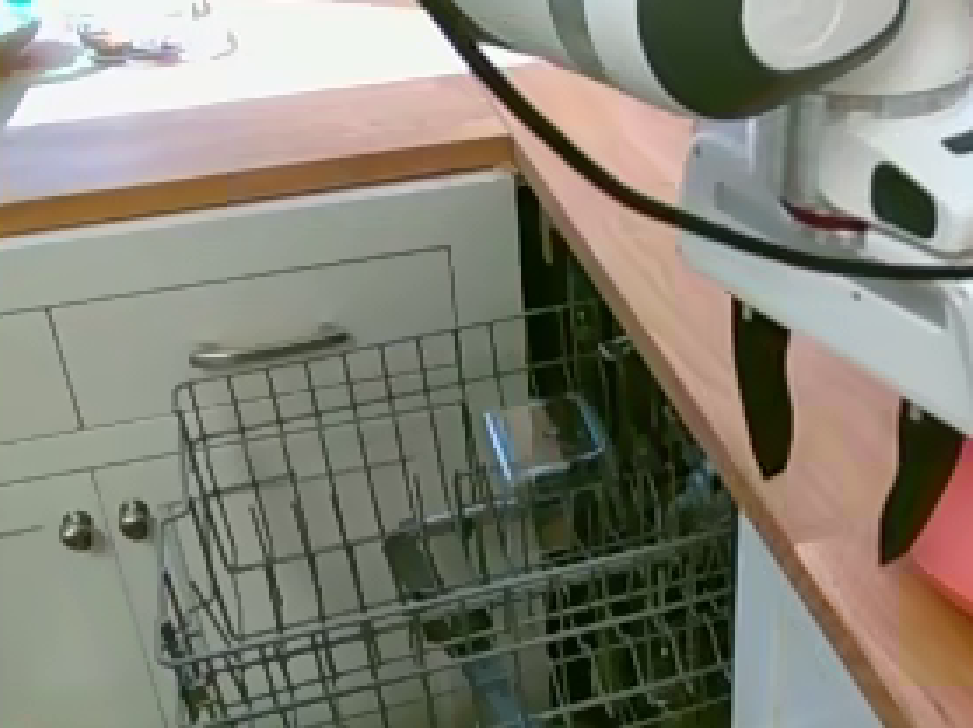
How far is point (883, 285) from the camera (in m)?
0.547
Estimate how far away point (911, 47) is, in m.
0.491
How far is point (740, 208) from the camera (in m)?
0.607
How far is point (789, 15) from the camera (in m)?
0.417
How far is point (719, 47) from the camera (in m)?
0.414
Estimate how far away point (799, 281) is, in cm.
58.6
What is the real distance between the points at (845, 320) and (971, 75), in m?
0.112
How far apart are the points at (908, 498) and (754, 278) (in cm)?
12.0
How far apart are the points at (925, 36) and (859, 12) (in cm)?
6.6
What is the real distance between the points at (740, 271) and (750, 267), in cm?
0.9
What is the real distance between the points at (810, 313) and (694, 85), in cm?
18.2
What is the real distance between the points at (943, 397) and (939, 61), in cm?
13.0
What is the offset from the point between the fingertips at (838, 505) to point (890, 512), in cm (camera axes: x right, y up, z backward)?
1.7, 0.1, 4.9
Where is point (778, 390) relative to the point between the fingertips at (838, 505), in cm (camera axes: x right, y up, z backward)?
-2.9, 5.6, 0.1
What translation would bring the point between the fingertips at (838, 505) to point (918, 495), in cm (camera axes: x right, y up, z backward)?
2.8, 0.9, 6.1
